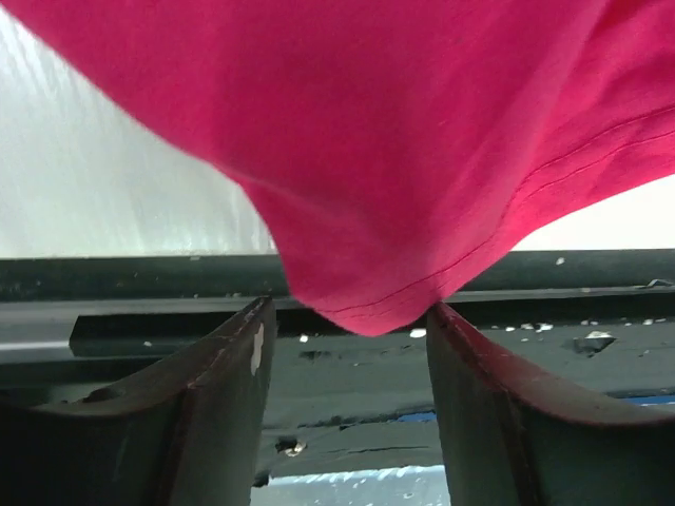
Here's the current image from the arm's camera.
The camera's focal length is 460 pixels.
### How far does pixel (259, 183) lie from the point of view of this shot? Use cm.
11.5 cm

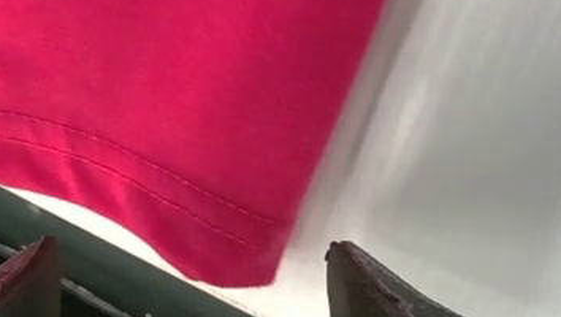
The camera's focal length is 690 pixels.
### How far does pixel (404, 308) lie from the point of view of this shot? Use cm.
10.5 cm

